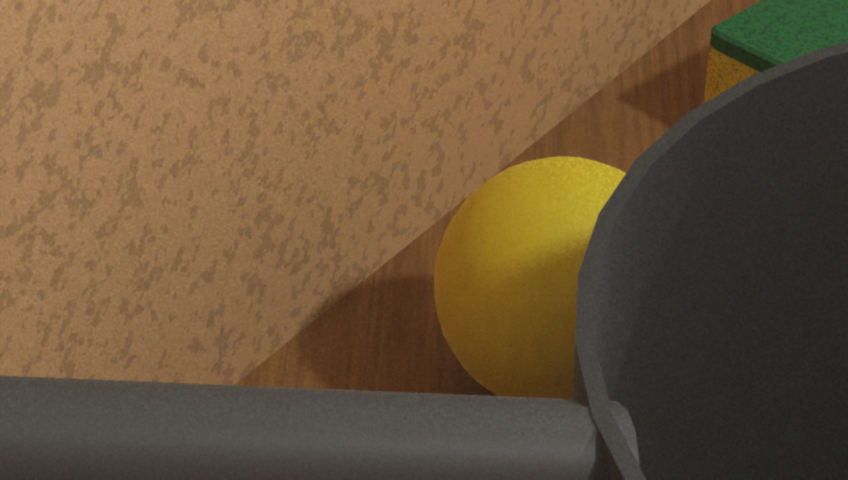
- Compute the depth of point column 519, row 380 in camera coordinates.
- In camera coordinates, point column 519, row 380 has a depth of 48.9 centimeters.
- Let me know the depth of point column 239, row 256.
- Looking through the camera, point column 239, row 256 is about 50.3 centimeters away.
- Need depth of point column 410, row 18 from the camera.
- The depth of point column 410, row 18 is 52.7 centimeters.
